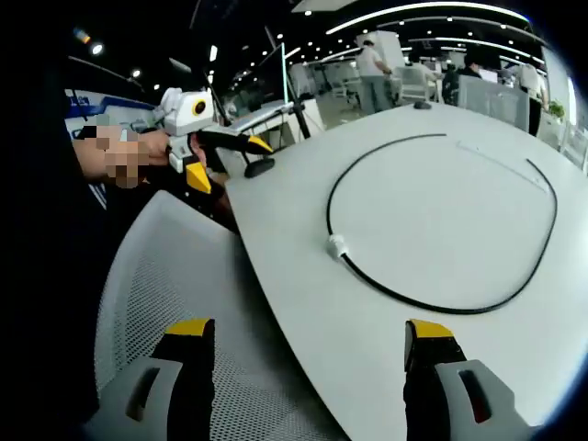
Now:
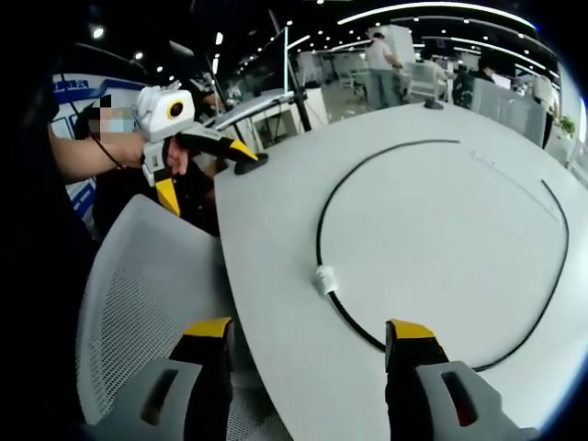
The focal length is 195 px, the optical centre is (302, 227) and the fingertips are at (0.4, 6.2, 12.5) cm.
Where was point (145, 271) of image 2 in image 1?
[171, 258]
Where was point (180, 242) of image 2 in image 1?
[202, 235]
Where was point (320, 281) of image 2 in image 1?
[333, 246]
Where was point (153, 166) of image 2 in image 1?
[182, 154]
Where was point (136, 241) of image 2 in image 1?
[161, 231]
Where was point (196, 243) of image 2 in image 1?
[217, 236]
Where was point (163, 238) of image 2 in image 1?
[185, 230]
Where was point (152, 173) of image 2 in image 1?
[181, 159]
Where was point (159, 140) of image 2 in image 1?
[183, 134]
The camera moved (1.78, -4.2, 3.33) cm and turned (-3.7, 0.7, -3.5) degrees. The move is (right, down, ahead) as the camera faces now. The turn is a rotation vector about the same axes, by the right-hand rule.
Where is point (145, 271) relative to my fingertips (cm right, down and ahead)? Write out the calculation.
In image 1: (171, 258)
Lens distortion: too large to triangulate
Estimated depth ≈ 18.5 cm
Right of the camera ≈ -20.3 cm
Down from the camera ≈ 5.6 cm
From the fingertips = (right, down, depth) - fingertips = (-20.3, 5.6, 18.5) - (0.4, 6.2, 12.5) = (-20.7, -0.6, 6.0) cm
Is that point where the fingertips would close? no
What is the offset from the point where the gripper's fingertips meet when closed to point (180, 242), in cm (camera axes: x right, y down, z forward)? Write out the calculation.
In image 1: (202, 235)
Lens distortion: too large to triangulate
Estimated depth ≈ 27.7 cm
Right of the camera ≈ -20.4 cm
Down from the camera ≈ 2.4 cm
From the fingertips = (right, down, depth) - fingertips = (-20.4, 2.4, 27.7) - (0.4, 6.2, 12.5) = (-20.8, -3.8, 15.2) cm
Is that point where the fingertips would close? no
